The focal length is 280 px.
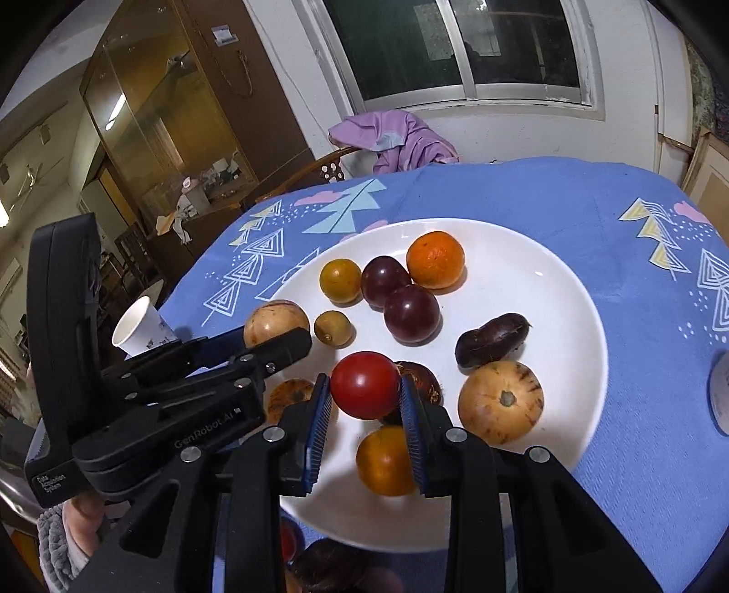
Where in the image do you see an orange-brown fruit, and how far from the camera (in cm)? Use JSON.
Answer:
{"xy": [387, 461], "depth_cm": 11.7}

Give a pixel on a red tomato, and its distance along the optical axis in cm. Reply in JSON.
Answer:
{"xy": [365, 384], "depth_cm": 10.9}

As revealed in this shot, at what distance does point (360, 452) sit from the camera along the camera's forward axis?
12.8 centimetres

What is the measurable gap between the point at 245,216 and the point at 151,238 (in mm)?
1303

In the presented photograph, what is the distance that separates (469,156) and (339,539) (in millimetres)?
1296

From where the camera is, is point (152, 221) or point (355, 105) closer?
point (355, 105)

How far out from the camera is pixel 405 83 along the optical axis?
97.7cm

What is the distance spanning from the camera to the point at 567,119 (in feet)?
2.31

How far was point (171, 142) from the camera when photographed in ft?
3.24

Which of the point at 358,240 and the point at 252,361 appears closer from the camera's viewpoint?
the point at 252,361

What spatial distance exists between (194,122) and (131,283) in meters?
1.38

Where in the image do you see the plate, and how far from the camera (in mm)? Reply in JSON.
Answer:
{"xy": [561, 292], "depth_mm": 162}

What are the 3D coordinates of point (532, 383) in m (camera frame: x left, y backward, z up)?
(-0.084, -0.121, -0.037)

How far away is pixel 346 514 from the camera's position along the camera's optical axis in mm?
119

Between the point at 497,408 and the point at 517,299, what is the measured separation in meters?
0.10

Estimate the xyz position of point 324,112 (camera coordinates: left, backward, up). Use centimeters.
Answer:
(19.7, -107.1, 93.4)

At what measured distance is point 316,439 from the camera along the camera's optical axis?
0.08 metres

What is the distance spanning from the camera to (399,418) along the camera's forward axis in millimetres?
140

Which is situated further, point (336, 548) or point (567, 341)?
point (567, 341)

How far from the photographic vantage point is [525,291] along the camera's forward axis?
18.9 cm
